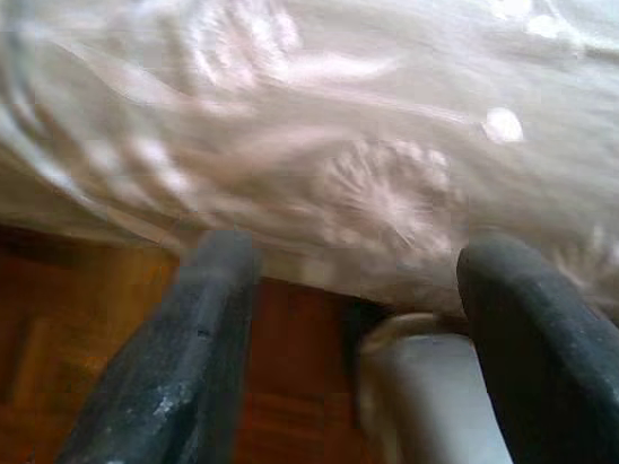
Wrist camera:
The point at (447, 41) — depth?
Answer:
10 in.
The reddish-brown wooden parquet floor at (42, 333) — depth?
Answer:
35 in.
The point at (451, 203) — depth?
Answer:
10 in.
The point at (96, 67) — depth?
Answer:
10 in.
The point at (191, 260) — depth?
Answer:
3 in.
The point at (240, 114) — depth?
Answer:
10 in.
